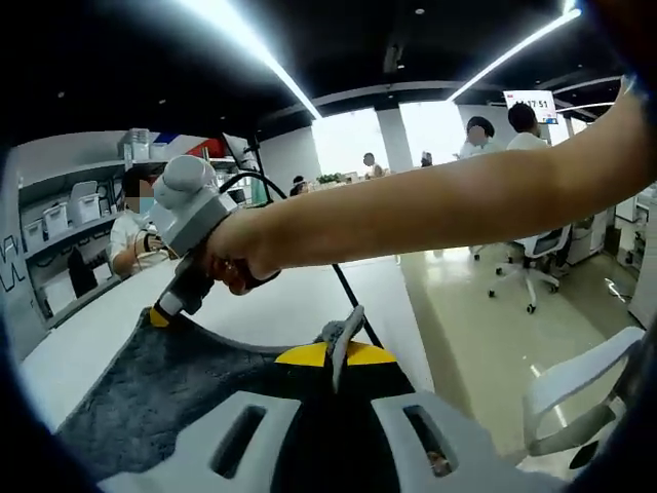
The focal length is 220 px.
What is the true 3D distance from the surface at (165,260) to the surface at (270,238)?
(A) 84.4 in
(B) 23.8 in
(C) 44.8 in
(C)
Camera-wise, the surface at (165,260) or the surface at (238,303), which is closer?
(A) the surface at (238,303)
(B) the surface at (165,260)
(A)
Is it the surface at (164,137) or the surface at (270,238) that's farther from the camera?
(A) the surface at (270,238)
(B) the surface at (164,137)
(B)
